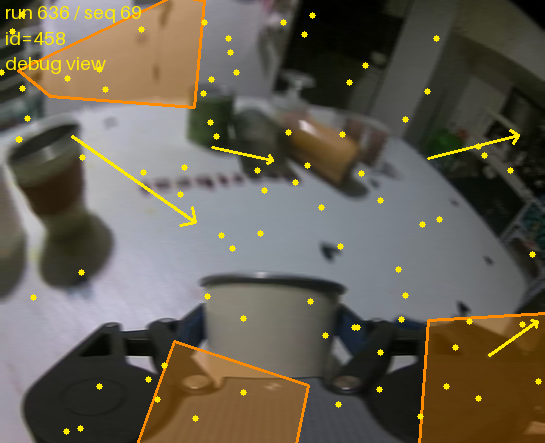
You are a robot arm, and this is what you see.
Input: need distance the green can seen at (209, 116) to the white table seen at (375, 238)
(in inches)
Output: Roughly 10.9 inches.
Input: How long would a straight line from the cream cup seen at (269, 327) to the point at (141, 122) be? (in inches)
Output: Just about 17.4 inches.
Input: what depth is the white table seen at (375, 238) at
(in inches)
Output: Close to 11.8 inches.
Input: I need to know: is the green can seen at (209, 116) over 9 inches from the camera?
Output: Yes.
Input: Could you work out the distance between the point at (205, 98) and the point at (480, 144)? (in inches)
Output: Somewhere around 65.2 inches.
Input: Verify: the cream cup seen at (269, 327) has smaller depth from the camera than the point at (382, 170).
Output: Yes.
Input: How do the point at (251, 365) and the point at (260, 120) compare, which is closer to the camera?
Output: The point at (251, 365) is closer to the camera.
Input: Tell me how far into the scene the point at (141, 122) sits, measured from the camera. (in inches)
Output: It's roughly 14.7 inches from the lens.
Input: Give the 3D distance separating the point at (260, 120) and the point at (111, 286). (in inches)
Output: Estimated: 10.8 inches.
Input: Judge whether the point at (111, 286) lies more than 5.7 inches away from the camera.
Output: Yes.
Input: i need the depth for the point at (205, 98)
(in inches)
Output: The camera is 11.6 inches from the point at (205, 98).
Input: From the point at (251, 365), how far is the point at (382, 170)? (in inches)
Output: That's roughly 17.9 inches.
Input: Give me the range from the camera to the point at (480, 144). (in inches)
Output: That's 42.8 inches.
